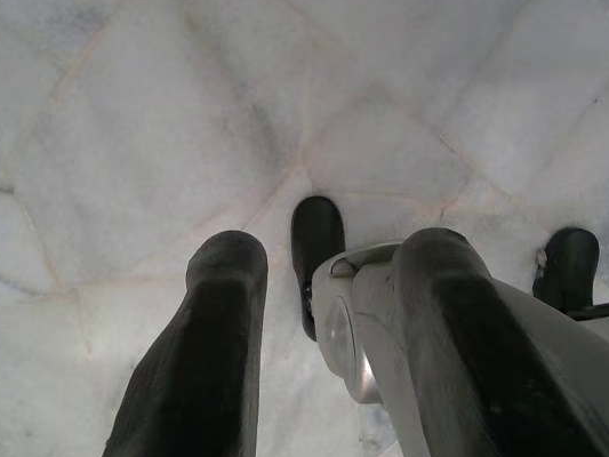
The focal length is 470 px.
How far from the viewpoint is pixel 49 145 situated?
59.8 centimetres

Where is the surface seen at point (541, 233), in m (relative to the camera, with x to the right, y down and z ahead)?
(0.313, 0.007, 0.616)

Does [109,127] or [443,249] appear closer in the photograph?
[443,249]

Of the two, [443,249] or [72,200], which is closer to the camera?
[443,249]

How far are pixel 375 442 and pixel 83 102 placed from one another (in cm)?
60.3

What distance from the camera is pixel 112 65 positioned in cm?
58.6

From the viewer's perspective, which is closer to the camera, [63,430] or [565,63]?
[565,63]

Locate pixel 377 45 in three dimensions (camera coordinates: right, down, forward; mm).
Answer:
(91, -230, 583)

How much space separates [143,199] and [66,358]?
0.25 m

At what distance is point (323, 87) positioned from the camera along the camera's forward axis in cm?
58.9

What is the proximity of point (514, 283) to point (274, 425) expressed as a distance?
382 millimetres

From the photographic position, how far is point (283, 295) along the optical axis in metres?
0.62

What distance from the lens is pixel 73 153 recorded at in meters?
0.60

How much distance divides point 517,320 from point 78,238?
63.6cm

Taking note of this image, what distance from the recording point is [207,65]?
1.921 ft

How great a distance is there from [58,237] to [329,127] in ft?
1.27

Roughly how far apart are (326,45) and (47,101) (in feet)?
1.20

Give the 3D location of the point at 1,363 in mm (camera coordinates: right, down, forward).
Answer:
(-423, 189, 634)

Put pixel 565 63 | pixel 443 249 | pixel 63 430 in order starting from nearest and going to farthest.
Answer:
pixel 443 249 < pixel 565 63 < pixel 63 430

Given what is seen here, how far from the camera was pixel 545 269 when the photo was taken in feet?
2.01

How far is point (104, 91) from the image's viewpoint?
590 mm

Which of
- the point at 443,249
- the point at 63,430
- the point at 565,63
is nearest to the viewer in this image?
the point at 443,249

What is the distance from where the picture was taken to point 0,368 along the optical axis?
25.00 inches
